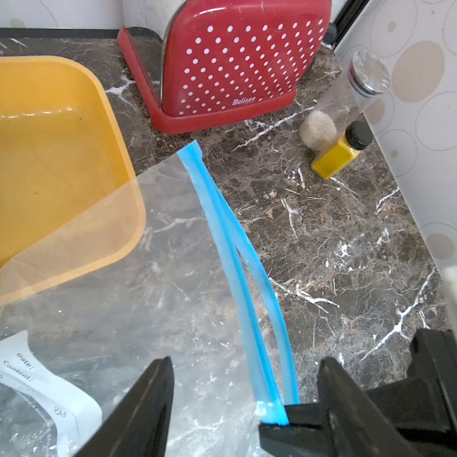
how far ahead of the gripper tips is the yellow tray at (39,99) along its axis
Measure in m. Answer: 0.31 metres ahead.
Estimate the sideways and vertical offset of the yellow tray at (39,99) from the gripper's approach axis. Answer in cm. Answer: Move 27 centimetres left and 8 centimetres up.
